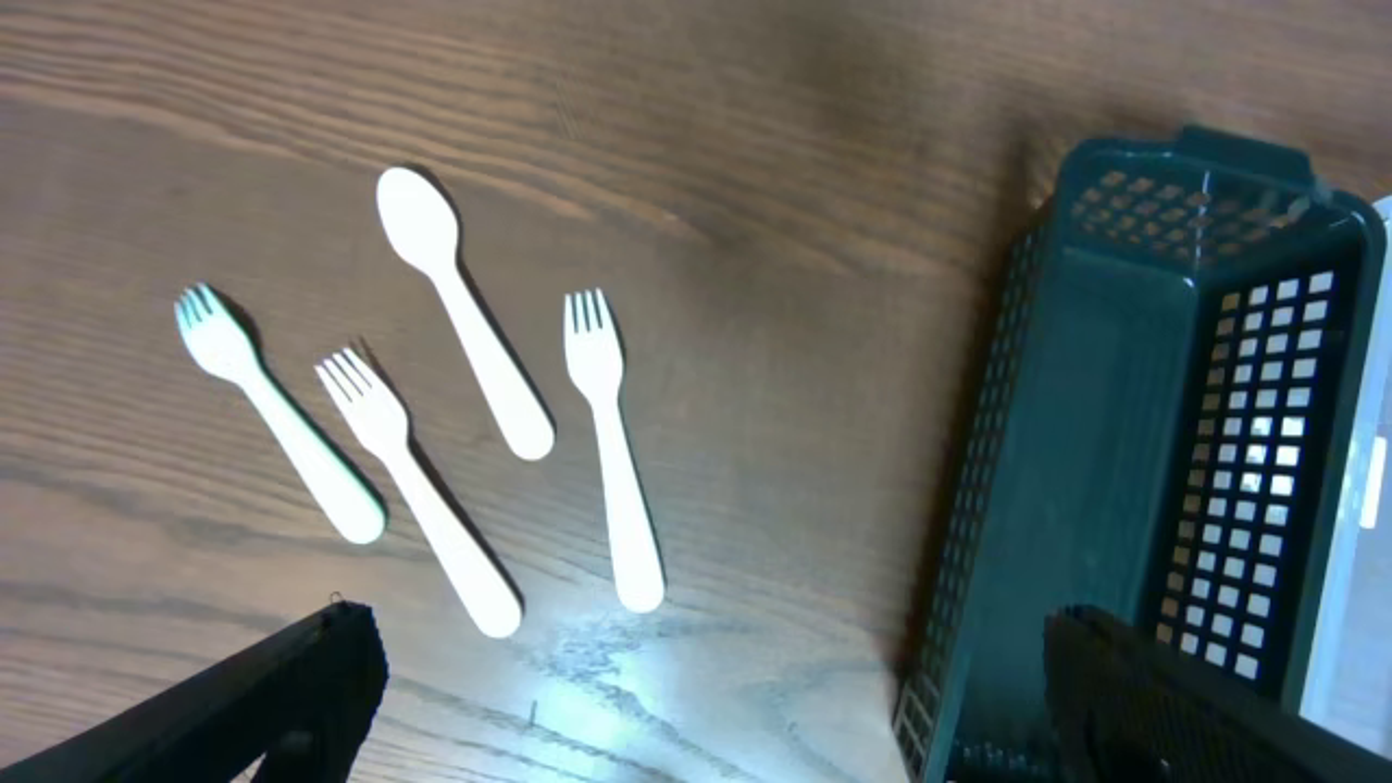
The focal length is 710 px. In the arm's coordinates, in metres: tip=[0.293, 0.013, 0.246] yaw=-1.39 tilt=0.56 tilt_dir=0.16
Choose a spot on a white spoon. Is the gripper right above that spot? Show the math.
White spoon: pixel (414, 207)
Spot straight below the gripper: (693, 512)
Gap right in the picture ≈ -0.142 m
Gap up in the picture ≈ 0.150 m
Picture right, in the arm's axes = (cos(yaw), sin(yaw)) = (cos(-1.39), sin(-1.39)) = (0.180, -0.984)
Picture up, in the arm's axes = (-sin(yaw), cos(yaw)) = (0.984, 0.180)
Move = gap right × picture right + gap up × picture up = -0.142 × (0.180, -0.984) + 0.150 × (0.984, 0.180) = (0.122, 0.167) m
Target = tip + move = (0.293, 0.013) + (0.122, 0.167) = (0.415, 0.180) m
Length of the move = √(0.122² + 0.167²) = 0.207 m
Lined up (within 0.02 m)? 0.207 ≥ 0.02, so no
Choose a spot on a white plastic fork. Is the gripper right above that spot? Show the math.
White plastic fork: pixel (364, 399)
Spot straight below the gripper: (693, 512)
Gap right in the picture ≈ -0.165 m
Gap up in the picture ≈ 0.054 m
Picture right, in the arm's axes = (cos(yaw), sin(yaw)) = (cos(-1.39), sin(-1.39)) = (0.180, -0.984)
Picture up, in the arm's axes = (-sin(yaw), cos(yaw)) = (0.984, 0.180)
Move = gap right × picture right + gap up × picture up = -0.165 × (0.180, -0.984) + 0.054 × (0.984, 0.180) = (0.023, 0.172) m
Target = tip + move = (0.293, 0.013) + (0.023, 0.172) = (0.316, 0.185) m
Length of the move = √(0.023² + 0.172²) = 0.174 m
Lined up (within 0.02 m)? 0.174 ≥ 0.02, so no
